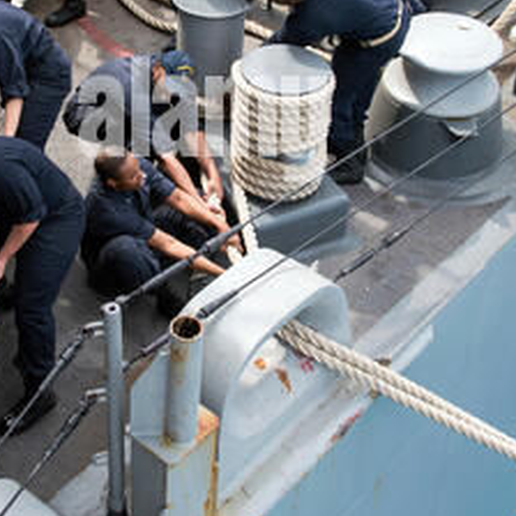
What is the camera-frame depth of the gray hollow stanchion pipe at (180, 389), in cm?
252.0
